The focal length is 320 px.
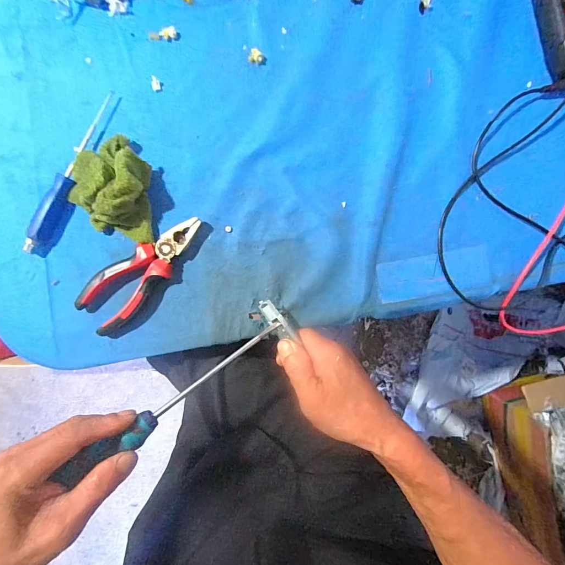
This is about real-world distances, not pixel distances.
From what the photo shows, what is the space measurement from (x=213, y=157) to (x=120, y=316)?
0.20 metres

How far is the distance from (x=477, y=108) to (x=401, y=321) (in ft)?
2.20

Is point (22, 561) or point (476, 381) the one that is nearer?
point (22, 561)

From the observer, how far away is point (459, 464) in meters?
0.94

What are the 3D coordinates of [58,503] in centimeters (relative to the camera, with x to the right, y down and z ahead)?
(-16.5, 16.3, 21.9)

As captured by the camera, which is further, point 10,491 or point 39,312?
point 39,312

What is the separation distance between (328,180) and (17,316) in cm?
37.2

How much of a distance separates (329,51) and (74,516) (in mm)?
480

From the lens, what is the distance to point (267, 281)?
0.34m

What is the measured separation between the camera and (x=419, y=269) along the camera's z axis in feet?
1.13

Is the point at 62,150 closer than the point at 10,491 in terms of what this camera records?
No

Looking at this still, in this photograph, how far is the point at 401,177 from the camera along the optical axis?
0.34 m

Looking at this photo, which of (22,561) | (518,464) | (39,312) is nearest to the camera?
(22,561)

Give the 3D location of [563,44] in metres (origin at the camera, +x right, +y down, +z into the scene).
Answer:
(0.266, -0.224, 0.330)

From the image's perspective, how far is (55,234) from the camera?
1.121ft

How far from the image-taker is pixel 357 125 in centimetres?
34.7

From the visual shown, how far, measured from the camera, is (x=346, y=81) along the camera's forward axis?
13.79 inches

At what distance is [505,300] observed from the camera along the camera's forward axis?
346 mm

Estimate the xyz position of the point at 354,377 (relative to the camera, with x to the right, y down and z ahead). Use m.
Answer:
(0.064, 0.087, 0.288)

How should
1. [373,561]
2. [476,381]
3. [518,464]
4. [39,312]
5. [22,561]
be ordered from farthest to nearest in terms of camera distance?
[476,381] > [518,464] > [39,312] > [373,561] > [22,561]

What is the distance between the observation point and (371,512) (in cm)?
32.6

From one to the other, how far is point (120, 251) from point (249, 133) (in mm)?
190

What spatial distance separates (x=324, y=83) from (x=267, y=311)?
0.25m
